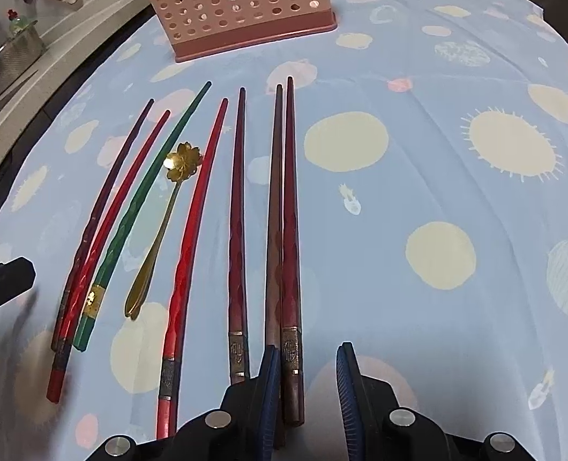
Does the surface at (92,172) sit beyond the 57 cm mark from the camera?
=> Nope.
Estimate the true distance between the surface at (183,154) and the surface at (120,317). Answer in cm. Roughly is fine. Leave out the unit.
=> 11
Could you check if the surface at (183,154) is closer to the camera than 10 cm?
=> Nope.
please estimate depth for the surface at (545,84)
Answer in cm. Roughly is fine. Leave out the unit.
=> 20
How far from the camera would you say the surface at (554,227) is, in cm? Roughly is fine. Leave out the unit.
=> 13
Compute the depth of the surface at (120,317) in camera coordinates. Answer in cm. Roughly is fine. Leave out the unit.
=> 16
